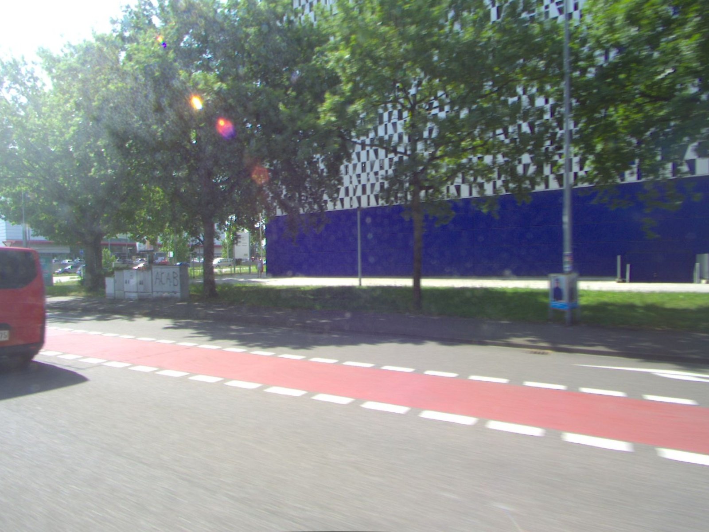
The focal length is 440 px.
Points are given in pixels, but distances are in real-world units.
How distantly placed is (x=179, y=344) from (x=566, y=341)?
820 centimetres

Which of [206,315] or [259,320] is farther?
[206,315]

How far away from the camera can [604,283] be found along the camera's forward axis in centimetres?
2122

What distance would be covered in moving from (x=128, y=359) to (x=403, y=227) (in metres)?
23.7

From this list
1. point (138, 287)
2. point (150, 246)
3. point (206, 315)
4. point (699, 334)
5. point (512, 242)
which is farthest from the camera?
point (150, 246)

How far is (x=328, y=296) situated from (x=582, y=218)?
15012 millimetres

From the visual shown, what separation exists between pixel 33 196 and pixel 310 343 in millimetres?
24207

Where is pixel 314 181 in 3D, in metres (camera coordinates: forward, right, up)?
(17.53, -1.63, 3.25)

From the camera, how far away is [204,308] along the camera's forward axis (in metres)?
16.6

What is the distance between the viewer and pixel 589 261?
24318mm

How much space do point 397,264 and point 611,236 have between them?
12.5 meters

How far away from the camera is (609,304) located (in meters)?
14.8

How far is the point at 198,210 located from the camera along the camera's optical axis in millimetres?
18109

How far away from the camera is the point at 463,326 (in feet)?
37.5

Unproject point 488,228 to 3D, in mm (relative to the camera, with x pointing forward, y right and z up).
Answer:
(26974, 8110, 2161)

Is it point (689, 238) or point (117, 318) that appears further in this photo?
point (689, 238)

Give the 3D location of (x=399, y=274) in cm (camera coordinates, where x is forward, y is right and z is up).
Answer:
(2996, 307, -58)

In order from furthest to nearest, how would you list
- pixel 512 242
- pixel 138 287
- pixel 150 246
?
1. pixel 150 246
2. pixel 512 242
3. pixel 138 287

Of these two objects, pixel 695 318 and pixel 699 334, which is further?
pixel 695 318

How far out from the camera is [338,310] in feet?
50.4

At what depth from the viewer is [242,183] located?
787 inches

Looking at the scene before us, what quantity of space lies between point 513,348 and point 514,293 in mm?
8703

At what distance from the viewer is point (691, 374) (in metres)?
6.94
